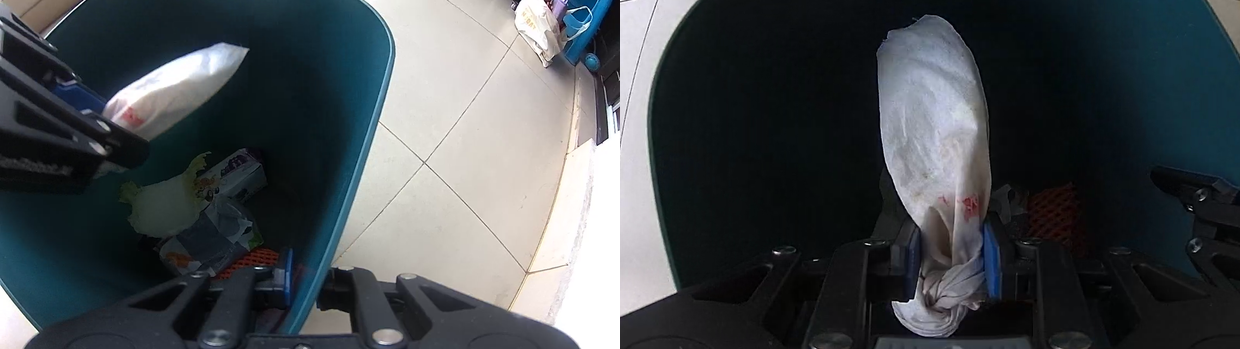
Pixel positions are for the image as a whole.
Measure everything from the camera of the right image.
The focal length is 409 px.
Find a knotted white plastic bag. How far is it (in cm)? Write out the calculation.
Location: (935, 120)
Endpoints: (890, 178), (991, 173)
Size in pixels = sqrt((991 - 890)^2 + (178 - 173)^2) = 101 px
True size: about 3.3 cm
Depth = focal length * true size / size in pixels = 409 * 3.3 / 101 = 13.4 cm
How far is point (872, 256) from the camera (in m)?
0.095
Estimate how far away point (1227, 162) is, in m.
0.141
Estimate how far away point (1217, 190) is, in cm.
13.6
